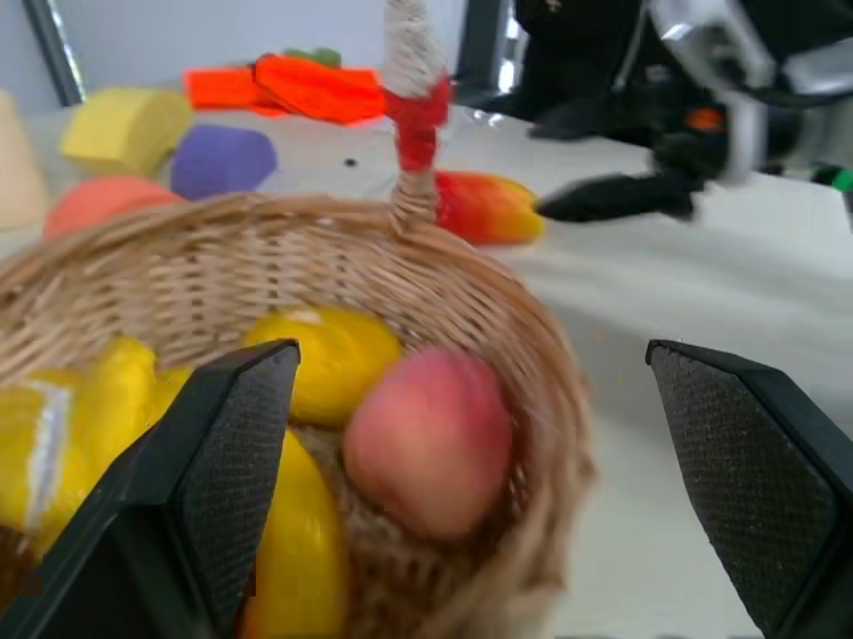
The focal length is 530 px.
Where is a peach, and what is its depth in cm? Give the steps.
Pixel: (428, 439)
Edge pixels: (385, 510), (491, 370)
Size in pixels = sqrt((491 - 385)^2 + (510 - 370)^2) = 176 px
Physical size: about 6.6 cm
Distance from the camera = focal length * physical size / size in pixels = 530 * 6.6 / 176 = 19.9 cm
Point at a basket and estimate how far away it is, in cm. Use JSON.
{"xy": [181, 278], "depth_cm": 23.0}
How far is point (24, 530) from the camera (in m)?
0.15
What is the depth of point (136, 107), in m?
0.45
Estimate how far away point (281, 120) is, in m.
0.62
